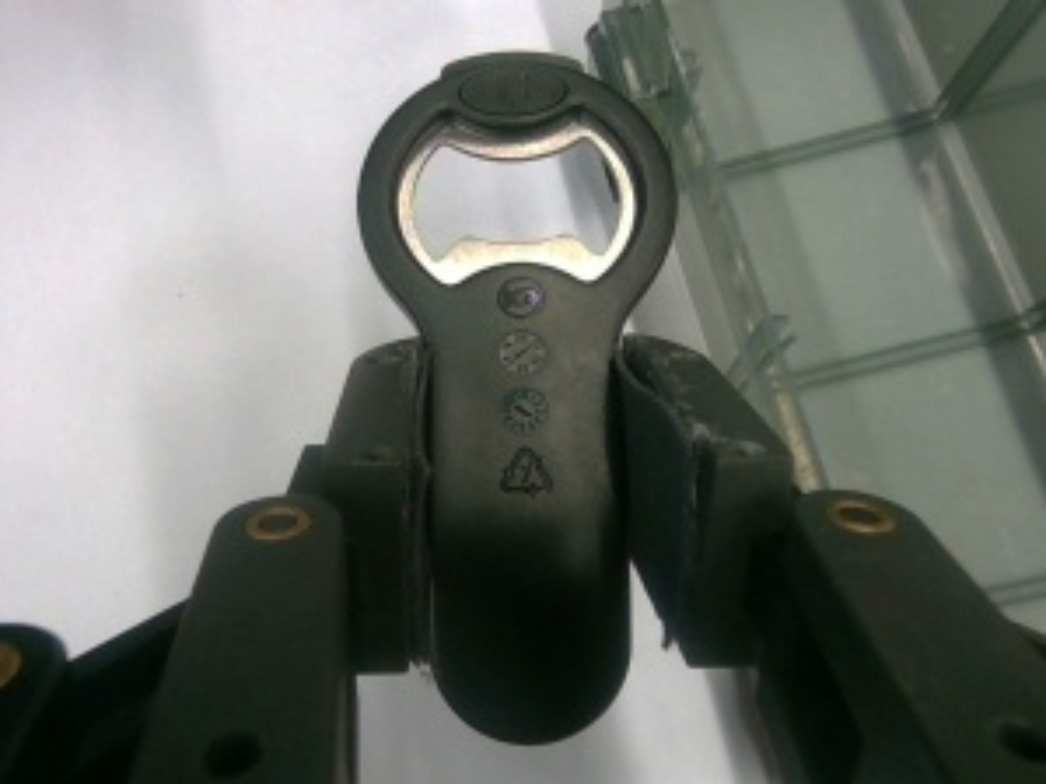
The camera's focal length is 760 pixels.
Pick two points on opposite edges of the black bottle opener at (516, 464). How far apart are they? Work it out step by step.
Real size ≈ 8.6 cm
Edge pixels: (516, 54), (516, 740)
Apparent size = 740 - 54 = 686 px
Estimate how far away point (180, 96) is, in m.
0.190
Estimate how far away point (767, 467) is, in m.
0.074
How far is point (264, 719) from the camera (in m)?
0.052
